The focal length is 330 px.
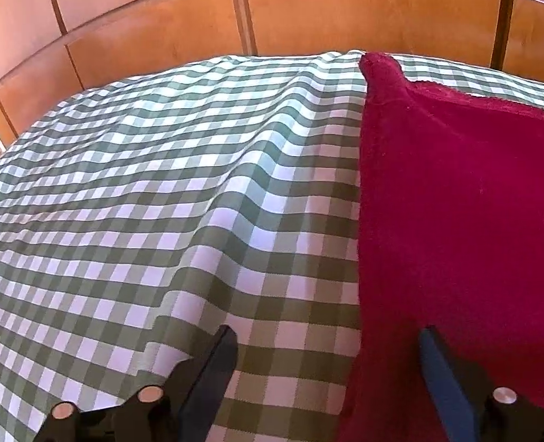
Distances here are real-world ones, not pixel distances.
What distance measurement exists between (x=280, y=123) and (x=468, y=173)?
15.3 cm

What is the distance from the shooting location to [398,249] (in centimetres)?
12.9

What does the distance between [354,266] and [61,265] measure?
0.723 ft

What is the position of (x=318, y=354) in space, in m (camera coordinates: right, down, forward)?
(0.020, 0.060, 0.137)

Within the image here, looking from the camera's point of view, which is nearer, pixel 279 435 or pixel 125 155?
pixel 279 435

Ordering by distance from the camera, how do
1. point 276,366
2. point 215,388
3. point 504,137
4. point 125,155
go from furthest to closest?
point 125,155 > point 504,137 > point 276,366 > point 215,388

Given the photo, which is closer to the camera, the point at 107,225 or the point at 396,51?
the point at 107,225

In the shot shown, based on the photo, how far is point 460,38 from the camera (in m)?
0.361

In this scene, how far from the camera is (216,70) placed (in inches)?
15.50

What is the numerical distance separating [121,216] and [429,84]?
0.856ft

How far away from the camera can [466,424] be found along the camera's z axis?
0.191 ft

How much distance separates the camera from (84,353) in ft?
0.519

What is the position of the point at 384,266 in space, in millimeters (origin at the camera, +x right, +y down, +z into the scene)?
(46, 18, 126)

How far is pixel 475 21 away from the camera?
33.3cm

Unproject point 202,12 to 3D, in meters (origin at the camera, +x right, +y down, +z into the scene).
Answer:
(-0.124, -0.332, 0.436)

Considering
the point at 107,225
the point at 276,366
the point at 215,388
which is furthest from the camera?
the point at 107,225

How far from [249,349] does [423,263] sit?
88mm

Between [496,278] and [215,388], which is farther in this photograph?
[496,278]

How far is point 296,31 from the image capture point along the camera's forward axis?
434mm

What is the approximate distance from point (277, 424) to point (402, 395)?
55 millimetres

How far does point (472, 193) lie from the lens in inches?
5.50

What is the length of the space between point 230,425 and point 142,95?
1.388ft

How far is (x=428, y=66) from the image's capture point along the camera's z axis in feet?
1.056
